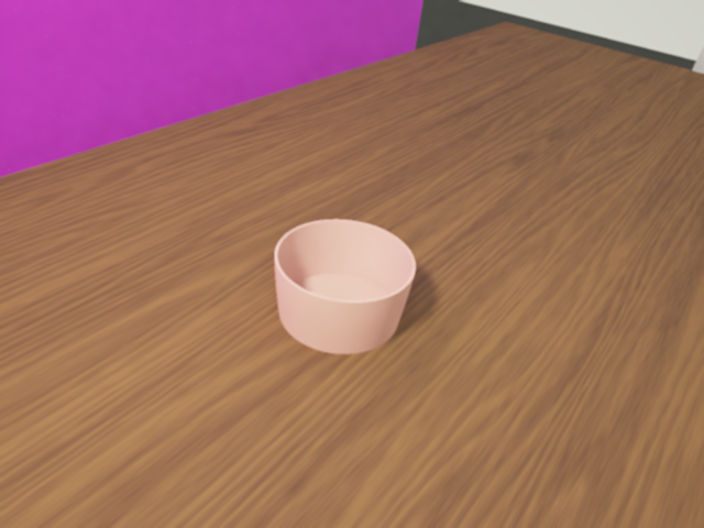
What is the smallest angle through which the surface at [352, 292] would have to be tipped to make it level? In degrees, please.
0°
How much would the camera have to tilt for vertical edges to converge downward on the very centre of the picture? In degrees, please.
54°
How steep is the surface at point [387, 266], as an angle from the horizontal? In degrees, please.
85°
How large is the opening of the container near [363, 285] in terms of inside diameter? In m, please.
0.085 m
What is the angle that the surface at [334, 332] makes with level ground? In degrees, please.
84°
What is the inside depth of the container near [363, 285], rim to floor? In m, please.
0.042 m
